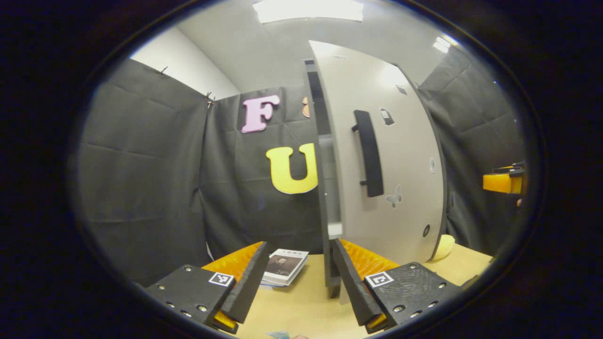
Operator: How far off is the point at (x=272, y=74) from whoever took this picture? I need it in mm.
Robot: Around 2063mm.
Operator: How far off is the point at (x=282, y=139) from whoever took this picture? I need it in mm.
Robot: Around 972mm.
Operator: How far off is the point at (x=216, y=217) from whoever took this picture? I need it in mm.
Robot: Around 884mm.
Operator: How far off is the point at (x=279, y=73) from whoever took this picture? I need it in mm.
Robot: Around 2051mm.
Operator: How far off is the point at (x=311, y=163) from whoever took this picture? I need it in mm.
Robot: Around 891mm.
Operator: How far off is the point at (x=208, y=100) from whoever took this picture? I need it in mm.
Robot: Around 1055mm.
